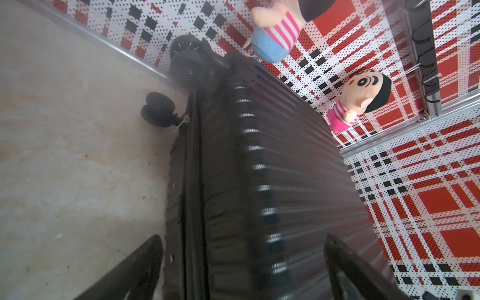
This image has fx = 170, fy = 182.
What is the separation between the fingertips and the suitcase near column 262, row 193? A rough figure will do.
64 mm from the fingertips.
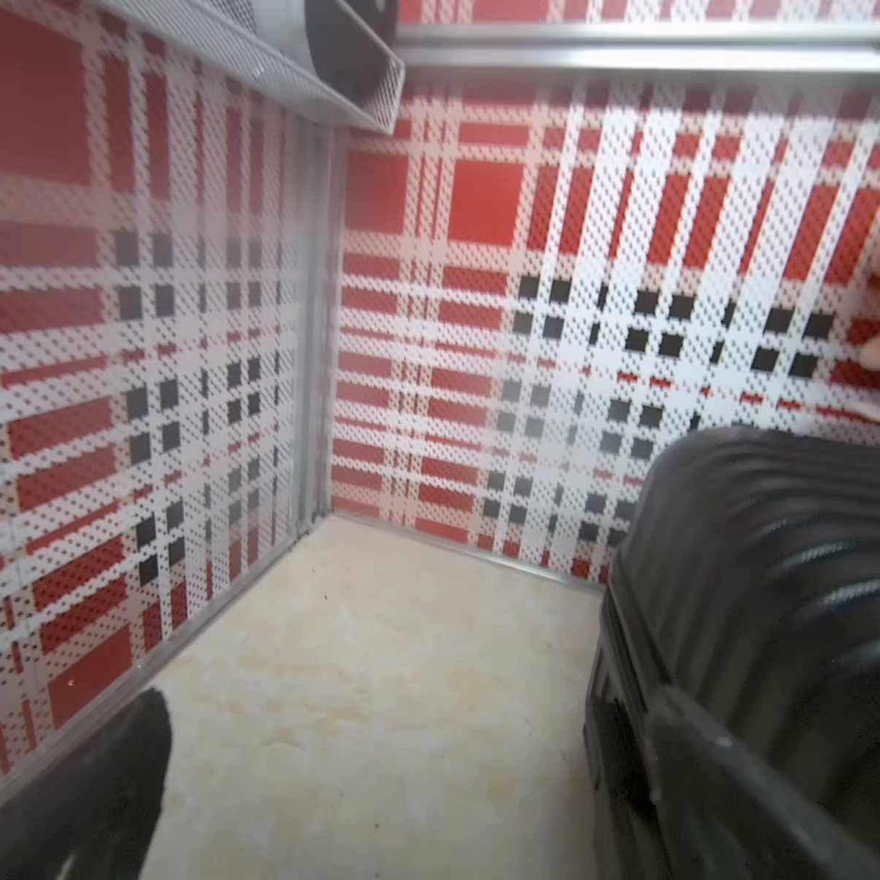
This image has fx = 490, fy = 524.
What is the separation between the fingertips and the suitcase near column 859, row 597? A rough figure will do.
144 mm from the fingertips.
